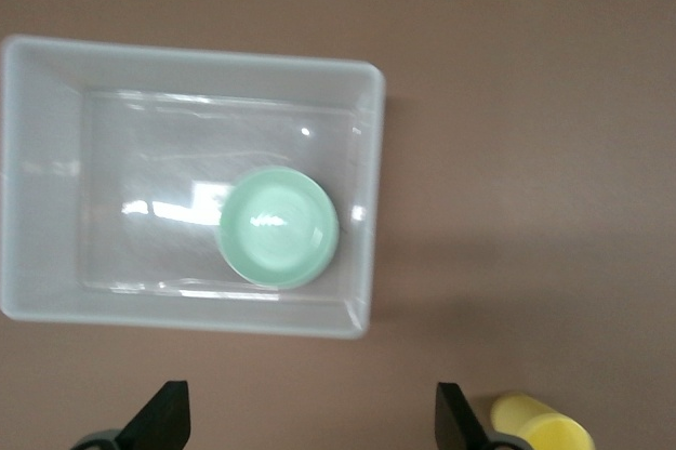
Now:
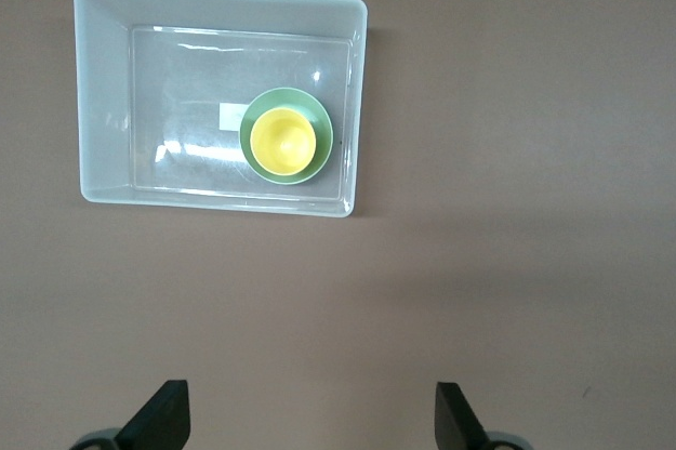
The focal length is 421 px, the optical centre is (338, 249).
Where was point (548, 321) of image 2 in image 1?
[599, 443]
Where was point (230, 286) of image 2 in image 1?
[203, 408]
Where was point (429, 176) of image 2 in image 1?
[451, 269]
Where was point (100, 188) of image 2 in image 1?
[30, 297]
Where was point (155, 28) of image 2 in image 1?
[116, 94]
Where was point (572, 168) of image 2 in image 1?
[618, 258]
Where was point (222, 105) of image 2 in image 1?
[197, 184]
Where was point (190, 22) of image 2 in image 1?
[160, 87]
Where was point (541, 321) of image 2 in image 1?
[590, 444]
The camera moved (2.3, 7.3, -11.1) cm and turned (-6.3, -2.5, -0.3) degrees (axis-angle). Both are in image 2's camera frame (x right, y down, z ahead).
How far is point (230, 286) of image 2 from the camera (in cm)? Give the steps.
Match in image 1: (203, 408)
Lens distortion: small
Corrected for the turn = (203, 408) rotated by (6.3, 2.5, 0.3) degrees = (227, 355)
Shift in y = 355 - 286 = 69 px
Pixels from centre = 355 - 249 = 106 px
Depth = (focal length * move down - pixels from centre * move ahead) / shift = (421 * 7.3 - 106 * (-11.1)) / 69 = (3073.3 - (-1176.6)) / 69 = 4249.9 / 69 = 61.6 cm
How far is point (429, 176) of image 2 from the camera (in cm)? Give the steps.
Match in image 1: (451, 269)
Lens distortion: small
Corrected for the turn = (451, 269) rotated by (6.3, 2.5, 0.3) degrees = (471, 223)
Shift in y = 223 - 176 = 47 px
Pixels from centre = 223 - 249 = -26 px
Depth = (focal length * move down - pixels from centre * move ahead) / shift = (421 * 7.3 - (-26) * (-11.1)) / 47 = (3073.3 - 288.6) / 47 = 2784.7 / 47 = 59.2 cm
